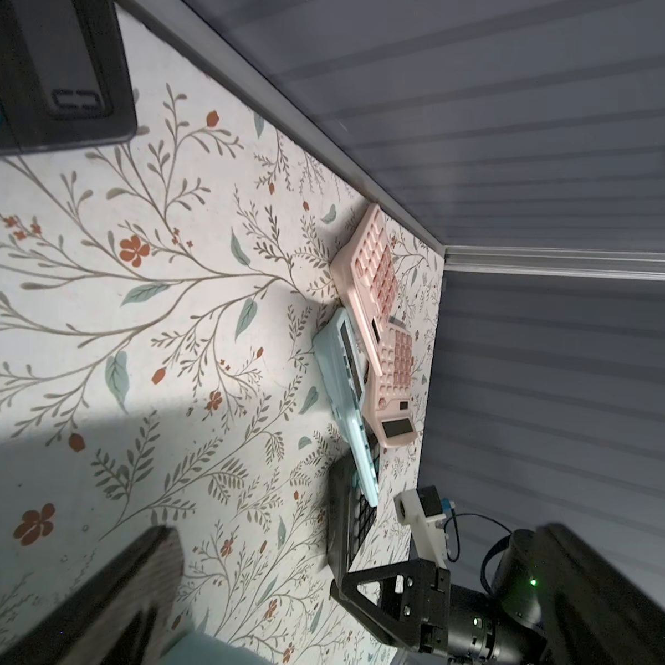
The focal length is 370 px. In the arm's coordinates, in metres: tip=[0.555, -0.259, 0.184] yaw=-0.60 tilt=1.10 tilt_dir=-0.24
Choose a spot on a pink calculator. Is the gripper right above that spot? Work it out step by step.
Pink calculator: at (361, 269)
Spot straight below the gripper: (43, 423)
Error right in the image ≈ 0.251 m
Error up in the image ≈ 0.067 m
Image right, in the arm's axes = (cos(yaw), sin(yaw)) = (cos(-0.60), sin(-0.60)) = (0.825, -0.565)
Image up, in the arm's axes = (-sin(yaw), cos(yaw)) = (0.565, 0.825)
Move = error right * image right + error up * image up = 0.251 * (0.825, -0.565) + 0.067 * (0.565, 0.825) = (0.245, -0.087) m
New position = tip + move = (0.555, -0.259) + (0.245, -0.087) = (0.800, -0.346) m
Distance to move = sqrt(0.245^2 + (-0.087)^2) = 0.260 m
Lined up (within 0.02 m)? 0.260 >= 0.02, so no
